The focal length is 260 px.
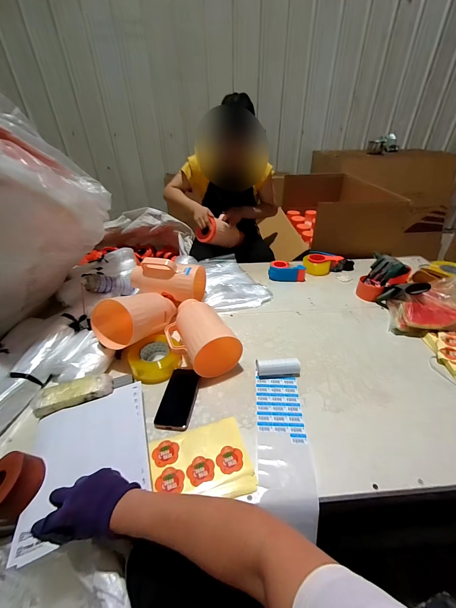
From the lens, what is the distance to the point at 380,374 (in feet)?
2.268

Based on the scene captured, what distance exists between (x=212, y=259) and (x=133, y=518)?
0.980 meters

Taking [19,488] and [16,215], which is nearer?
[19,488]

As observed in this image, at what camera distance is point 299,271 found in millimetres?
1090

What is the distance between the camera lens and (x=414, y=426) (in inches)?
22.60

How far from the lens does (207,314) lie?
725 mm

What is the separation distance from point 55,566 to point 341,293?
1067 mm

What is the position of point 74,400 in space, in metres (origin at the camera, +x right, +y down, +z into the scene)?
(-0.342, 0.218, 0.594)

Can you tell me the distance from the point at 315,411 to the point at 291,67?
107.52 inches

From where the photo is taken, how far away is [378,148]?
2188 mm

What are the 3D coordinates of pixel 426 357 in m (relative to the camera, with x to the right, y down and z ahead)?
(0.577, 0.159, 0.735)

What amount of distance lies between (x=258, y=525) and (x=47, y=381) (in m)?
0.646

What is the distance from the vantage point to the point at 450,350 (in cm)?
72.1

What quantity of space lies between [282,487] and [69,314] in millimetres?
775

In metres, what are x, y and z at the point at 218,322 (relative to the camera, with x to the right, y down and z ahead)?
(-0.023, 0.054, 0.725)

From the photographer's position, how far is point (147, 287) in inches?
35.53

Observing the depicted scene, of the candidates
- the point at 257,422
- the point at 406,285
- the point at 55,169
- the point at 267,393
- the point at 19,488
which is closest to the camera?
the point at 19,488

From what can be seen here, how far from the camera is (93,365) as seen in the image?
68.8 centimetres

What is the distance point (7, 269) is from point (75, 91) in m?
2.253

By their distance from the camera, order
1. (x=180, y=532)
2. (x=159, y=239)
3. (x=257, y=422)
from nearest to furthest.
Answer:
(x=180, y=532), (x=257, y=422), (x=159, y=239)

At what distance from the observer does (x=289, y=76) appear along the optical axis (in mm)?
2234

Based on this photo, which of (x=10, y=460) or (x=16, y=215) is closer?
(x=10, y=460)

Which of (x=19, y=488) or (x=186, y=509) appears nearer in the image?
(x=186, y=509)
